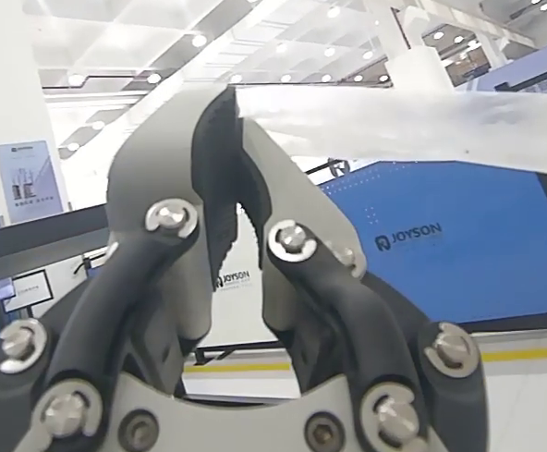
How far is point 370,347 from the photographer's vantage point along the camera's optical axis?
7.4 centimetres

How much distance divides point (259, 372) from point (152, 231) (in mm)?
3127

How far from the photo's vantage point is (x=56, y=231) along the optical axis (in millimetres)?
431

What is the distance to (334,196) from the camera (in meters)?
2.74

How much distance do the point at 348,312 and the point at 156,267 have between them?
0.110 ft

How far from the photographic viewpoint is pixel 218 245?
10.5 centimetres

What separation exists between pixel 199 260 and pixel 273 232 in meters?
0.01

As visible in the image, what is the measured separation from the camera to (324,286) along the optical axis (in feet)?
0.27

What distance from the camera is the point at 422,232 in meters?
2.48

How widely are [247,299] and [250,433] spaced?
10.791 ft

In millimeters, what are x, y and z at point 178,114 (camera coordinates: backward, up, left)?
(-98, 25, 21)

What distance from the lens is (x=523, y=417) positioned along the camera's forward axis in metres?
1.81

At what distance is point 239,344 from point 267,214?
11.354ft

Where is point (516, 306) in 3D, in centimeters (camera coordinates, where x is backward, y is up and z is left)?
(-232.8, -37.6, -115.5)

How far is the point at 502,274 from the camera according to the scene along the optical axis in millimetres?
2315

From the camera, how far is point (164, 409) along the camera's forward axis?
0.226 ft

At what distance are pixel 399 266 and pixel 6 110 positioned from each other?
3777 mm

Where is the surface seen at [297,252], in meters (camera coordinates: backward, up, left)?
(-0.088, -0.005, -0.004)
